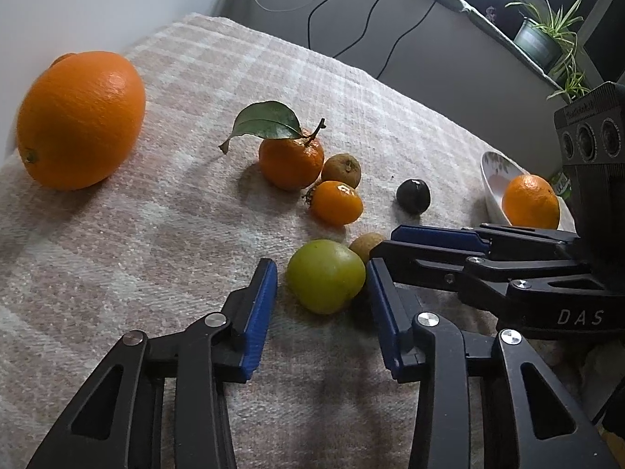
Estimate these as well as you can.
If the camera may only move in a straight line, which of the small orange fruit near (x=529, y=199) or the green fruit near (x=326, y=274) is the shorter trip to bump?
the green fruit
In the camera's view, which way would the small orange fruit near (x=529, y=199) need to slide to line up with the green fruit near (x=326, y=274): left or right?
left
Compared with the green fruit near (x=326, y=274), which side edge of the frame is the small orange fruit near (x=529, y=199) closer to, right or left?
right
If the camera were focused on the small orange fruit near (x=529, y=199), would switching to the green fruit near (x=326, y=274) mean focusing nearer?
yes
